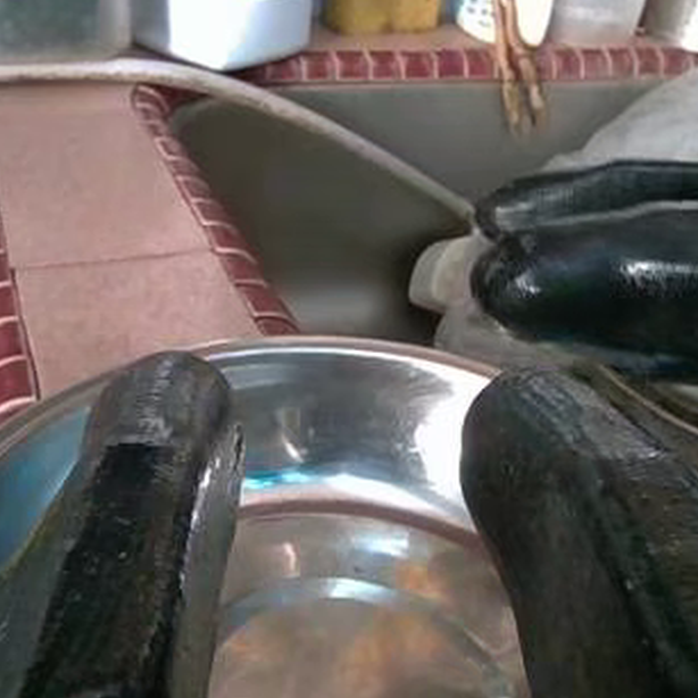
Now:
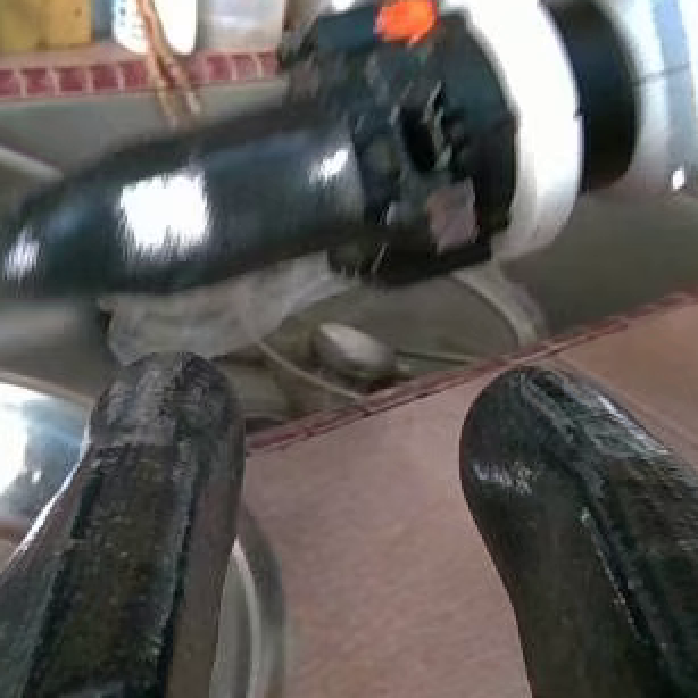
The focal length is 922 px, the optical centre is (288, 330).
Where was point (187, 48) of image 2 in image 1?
[537, 40]
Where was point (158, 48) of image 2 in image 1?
[508, 38]
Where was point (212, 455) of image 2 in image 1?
on the gripper
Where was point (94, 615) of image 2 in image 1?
on the gripper
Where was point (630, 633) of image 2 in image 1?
on the gripper
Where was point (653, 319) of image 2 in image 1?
out of view
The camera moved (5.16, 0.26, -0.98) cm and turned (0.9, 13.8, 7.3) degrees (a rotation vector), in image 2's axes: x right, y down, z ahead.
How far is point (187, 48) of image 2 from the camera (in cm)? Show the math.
Match in image 1: (537, 40)
Lens distortion: small
Corrected for the turn = (537, 40) rotated by (-0.9, -13.8, -7.3) degrees = (273, 50)
Disparity in x = 273 - 187 = 86 px
Pixels from centre = 273 - 288 = -15 px
Depth = (focal length × move right - pixels from centre × move ahead) / disparity = (922 × 5.16 - (-15) × (-0.98)) / 86 = (4757.52 - 14.7) / 86 = 4742.82 / 86 = 55.1 cm
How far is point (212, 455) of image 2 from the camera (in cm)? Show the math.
Match in image 1: it moves with the camera, so can't triangulate
Estimated depth ≈ 8.4 cm
